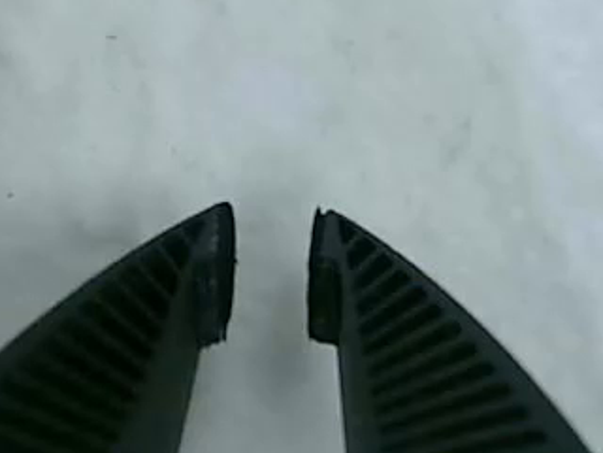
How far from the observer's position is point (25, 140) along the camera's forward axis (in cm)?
18.7

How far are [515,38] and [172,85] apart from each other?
80 mm

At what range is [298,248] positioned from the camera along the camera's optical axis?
190mm

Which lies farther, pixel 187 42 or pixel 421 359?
pixel 187 42

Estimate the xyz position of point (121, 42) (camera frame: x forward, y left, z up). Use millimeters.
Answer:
(189, 41, 42)

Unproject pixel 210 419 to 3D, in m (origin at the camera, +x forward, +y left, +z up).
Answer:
(0.189, 0.020, -0.041)

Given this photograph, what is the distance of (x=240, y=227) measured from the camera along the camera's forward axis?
0.620ft

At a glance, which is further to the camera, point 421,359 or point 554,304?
point 554,304

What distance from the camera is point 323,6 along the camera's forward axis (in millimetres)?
191

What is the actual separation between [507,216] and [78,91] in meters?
0.101

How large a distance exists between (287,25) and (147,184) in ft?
0.157

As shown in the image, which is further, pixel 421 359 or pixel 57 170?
pixel 57 170

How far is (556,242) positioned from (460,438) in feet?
0.359

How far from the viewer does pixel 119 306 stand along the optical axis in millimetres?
119

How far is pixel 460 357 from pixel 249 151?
0.312 ft

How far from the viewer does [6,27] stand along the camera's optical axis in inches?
7.41

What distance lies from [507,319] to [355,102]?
59 millimetres

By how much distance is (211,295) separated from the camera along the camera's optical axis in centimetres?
13.4

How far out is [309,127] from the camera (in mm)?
191

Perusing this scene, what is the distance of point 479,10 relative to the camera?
194 mm

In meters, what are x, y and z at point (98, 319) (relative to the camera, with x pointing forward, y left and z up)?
(0.114, 0.027, -0.012)
